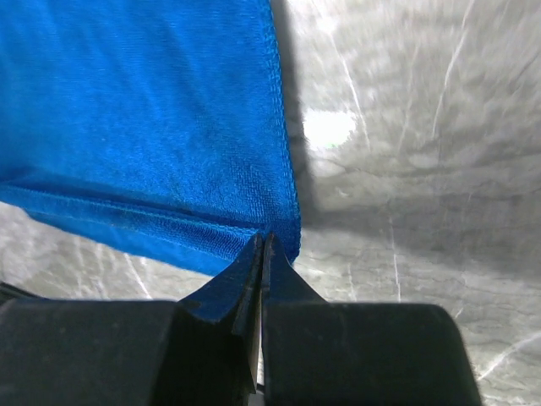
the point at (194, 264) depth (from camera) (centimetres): 22.2
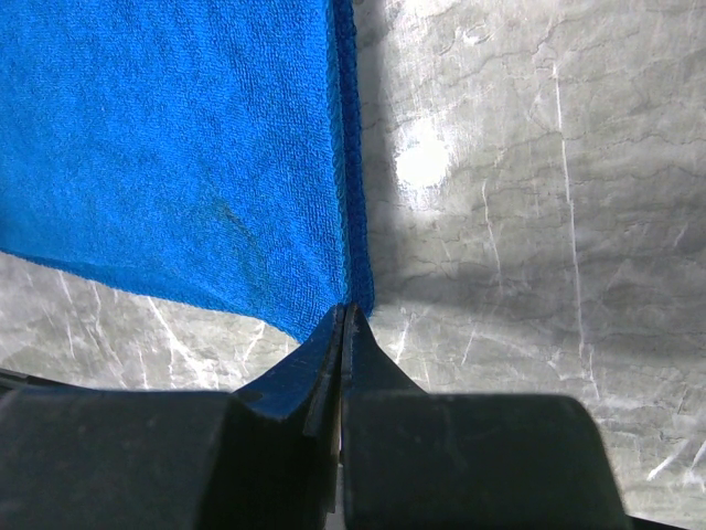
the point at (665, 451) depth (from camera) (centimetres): 14.5
